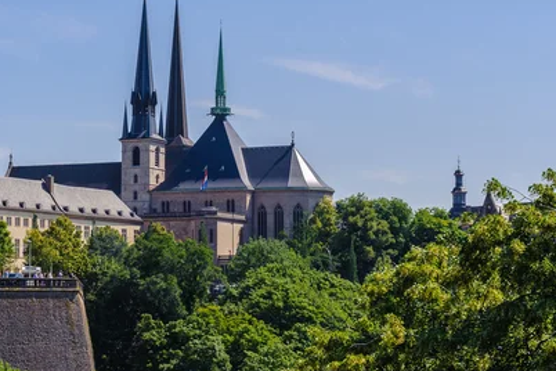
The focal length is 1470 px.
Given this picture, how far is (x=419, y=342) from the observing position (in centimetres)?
3184

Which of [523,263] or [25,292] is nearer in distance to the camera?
[523,263]

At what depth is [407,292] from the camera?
35157 millimetres

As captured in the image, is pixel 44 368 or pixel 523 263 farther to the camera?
pixel 44 368

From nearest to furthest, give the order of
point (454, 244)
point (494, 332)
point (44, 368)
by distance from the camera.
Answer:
point (494, 332) → point (454, 244) → point (44, 368)

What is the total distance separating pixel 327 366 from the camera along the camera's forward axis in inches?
1428

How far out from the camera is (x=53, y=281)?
78.5m

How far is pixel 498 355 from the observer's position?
31.5m

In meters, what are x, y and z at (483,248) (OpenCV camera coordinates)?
(4.46, 1.36, 32.21)

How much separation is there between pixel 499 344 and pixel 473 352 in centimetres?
106

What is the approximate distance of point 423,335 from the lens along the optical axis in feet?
105

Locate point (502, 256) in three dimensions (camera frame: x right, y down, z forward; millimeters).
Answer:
(4725, 1497, 31242)

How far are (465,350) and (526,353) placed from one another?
1.72m

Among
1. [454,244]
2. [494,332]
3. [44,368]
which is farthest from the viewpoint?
[44,368]

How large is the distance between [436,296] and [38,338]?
1782 inches

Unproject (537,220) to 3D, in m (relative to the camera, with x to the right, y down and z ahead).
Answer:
(5.46, 0.74, 31.30)

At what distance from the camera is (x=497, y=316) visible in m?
30.3

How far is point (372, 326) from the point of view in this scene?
3860cm

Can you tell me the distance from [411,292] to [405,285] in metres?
1.28

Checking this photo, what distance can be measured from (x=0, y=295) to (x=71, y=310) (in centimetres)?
412

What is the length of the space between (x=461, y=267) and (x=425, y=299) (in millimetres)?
1796

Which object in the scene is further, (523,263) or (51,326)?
(51,326)

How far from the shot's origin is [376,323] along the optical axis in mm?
39383
